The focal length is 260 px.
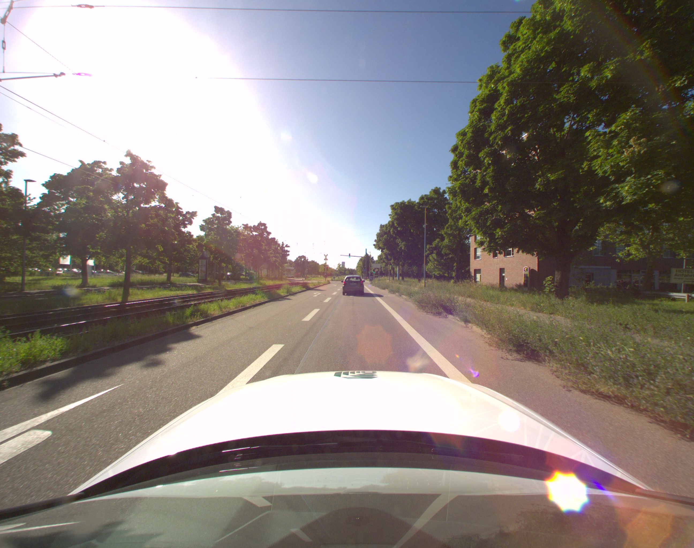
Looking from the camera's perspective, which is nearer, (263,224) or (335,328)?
(335,328)

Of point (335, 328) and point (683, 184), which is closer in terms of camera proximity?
point (335, 328)

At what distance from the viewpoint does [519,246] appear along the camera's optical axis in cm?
1093

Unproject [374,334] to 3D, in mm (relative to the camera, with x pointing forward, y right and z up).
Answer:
(6473, 556, -1533)

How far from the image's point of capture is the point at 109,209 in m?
16.0

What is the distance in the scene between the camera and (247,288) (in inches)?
1199

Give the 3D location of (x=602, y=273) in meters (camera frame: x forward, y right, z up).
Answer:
(33.48, 32.36, -0.08)

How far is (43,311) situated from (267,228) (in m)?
30.1

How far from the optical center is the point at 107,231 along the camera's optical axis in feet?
54.1

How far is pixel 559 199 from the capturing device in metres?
11.4

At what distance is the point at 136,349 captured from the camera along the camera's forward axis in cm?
532

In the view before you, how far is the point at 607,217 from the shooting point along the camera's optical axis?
8.00 m

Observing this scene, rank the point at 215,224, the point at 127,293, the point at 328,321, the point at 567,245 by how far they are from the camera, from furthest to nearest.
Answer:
the point at 215,224 → the point at 127,293 → the point at 567,245 → the point at 328,321

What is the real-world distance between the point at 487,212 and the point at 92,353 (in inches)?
553

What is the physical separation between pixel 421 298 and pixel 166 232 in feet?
56.6

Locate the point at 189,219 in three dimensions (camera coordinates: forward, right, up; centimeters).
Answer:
(4051, -2535, 816)

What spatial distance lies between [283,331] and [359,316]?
313cm

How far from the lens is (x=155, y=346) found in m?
5.56

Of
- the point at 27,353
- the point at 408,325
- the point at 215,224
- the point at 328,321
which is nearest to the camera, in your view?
the point at 27,353

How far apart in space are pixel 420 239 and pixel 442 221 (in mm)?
3185

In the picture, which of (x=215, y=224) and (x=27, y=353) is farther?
(x=215, y=224)

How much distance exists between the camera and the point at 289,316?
381 inches

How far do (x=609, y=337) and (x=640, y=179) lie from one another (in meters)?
4.59
